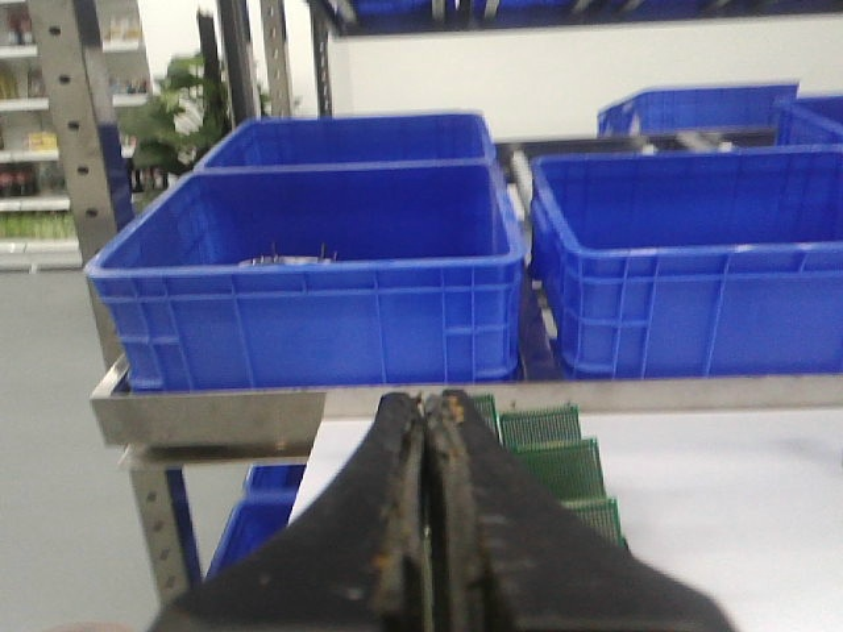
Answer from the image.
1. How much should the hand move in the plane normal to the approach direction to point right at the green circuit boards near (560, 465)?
Right: 9.9cm / down: 19.8cm
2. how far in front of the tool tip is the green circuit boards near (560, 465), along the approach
Approximately 27.7cm
